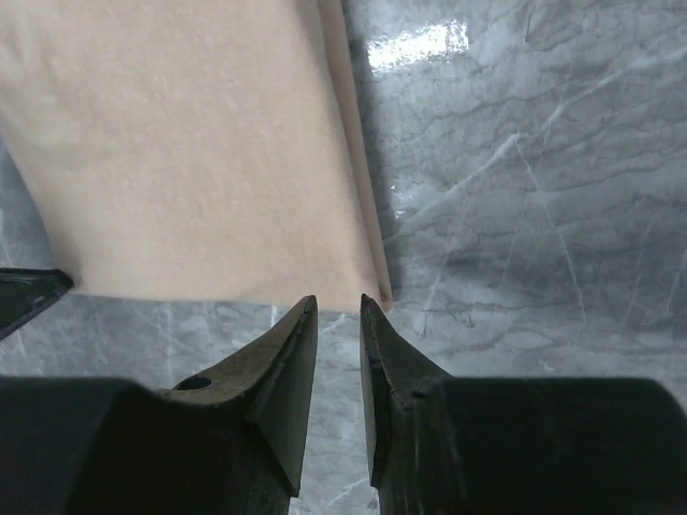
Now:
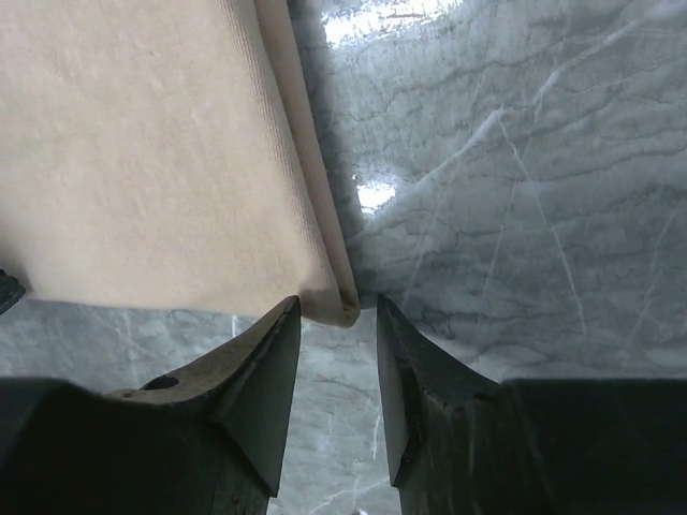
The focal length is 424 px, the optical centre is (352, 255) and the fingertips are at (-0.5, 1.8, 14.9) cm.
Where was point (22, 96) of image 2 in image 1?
[107, 112]
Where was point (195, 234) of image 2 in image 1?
[253, 232]
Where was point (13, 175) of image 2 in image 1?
[86, 179]
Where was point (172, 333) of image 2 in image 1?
[212, 327]
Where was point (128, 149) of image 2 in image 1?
[199, 159]
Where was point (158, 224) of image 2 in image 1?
[219, 223]
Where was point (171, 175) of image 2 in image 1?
[236, 181]
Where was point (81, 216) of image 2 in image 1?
[145, 216]
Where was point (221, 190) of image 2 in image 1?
[281, 194]
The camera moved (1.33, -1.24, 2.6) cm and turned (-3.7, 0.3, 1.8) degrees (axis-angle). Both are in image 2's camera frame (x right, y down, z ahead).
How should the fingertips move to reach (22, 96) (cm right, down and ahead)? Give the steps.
In image 1: (107, 112)
Lens distortion: small
With the camera's turn undone = (107, 112) rotated by (3.7, -0.3, -1.8) degrees = (93, 88)
Shift in x = 93 - 22 = 71 px
Pixels from centre = 93 - 352 = -259 px
Depth = (focal length × move right - pixels from centre × move ahead) / shift = (424 × 1.33 - (-259) × 2.6) / 71 = (563.92 - (-673.4)) / 71 = 1237.32 / 71 = 17.4 cm
Right of the camera ≈ -13.7 cm
Down from the camera ≈ -6.7 cm
Offset = (right, down, depth) - fingertips = (-13.7, -6.7, 17.4) - (-0.5, 1.8, 14.9) = (-13.2, -8.5, 2.5) cm
Between the fingers? no
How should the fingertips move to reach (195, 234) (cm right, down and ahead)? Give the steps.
In image 1: (253, 232)
Lens distortion: small
With the camera's turn undone = (253, 232) rotated by (3.7, -0.3, -1.8) degrees = (249, 208)
Shift in x = 249 - 195 = 54 px
Pixels from centre = 249 - 352 = -103 px
Depth = (focal length × move right - pixels from centre × move ahead) / shift = (424 × 1.33 - (-103) × 2.6) / 54 = (563.92 - (-267.8)) / 54 = 831.72 / 54 = 15.4 cm
Right of the camera = (x - centre x) × depth / focal length = (195 - 352) × 15.4 / 424 = -5.7 cm
Down from the camera = (y - centre y) × depth / focal length = (234 - 255) × 15.4 / 424 = -0.8 cm
Offset = (right, down, depth) - fingertips = (-5.7, -0.8, 15.4) - (-0.5, 1.8, 14.9) = (-5.2, -2.6, 0.5) cm
Between the fingers? no
